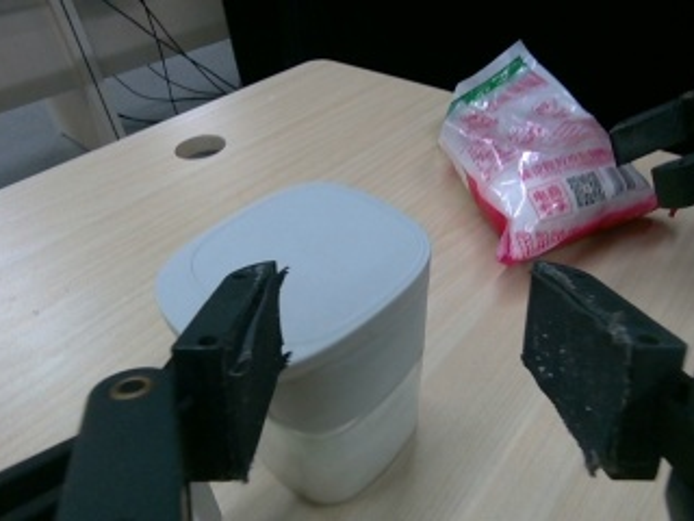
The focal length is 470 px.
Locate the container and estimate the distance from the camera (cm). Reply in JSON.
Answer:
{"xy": [309, 326], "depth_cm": 14.0}

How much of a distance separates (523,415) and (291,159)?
302 millimetres

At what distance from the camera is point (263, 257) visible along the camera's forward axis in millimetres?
163

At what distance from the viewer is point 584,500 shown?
0.661 ft

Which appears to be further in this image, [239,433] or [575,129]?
[575,129]

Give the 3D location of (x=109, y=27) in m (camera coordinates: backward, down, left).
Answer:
(-1.407, -0.687, 0.698)

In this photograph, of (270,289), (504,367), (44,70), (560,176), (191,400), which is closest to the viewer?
(191,400)

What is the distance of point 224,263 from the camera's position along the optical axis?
0.161 m

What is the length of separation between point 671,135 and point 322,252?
23.3 cm

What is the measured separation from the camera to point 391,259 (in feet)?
0.513

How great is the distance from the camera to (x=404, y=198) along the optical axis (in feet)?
1.248

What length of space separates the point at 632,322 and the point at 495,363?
7.69 inches

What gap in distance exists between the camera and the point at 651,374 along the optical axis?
0.217ft

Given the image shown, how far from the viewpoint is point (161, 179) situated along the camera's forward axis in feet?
1.394

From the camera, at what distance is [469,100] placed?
41.0 cm

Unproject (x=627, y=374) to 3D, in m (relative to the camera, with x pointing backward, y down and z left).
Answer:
(-0.067, 0.017, -0.041)

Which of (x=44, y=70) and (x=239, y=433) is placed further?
(x=44, y=70)

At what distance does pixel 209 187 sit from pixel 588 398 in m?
0.378
